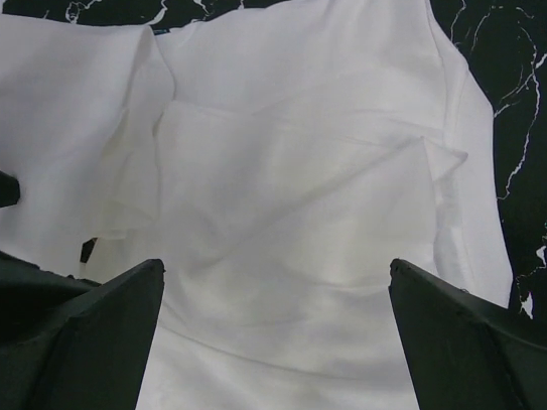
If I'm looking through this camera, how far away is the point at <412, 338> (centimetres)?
around 12.5 centimetres
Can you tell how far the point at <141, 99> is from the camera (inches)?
around 10.0 inches
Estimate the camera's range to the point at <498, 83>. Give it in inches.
around 10.4 inches
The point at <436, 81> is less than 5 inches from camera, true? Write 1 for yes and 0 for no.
0
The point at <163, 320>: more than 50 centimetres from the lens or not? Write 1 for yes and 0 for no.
0
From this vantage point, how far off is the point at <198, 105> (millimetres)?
around 259 millimetres
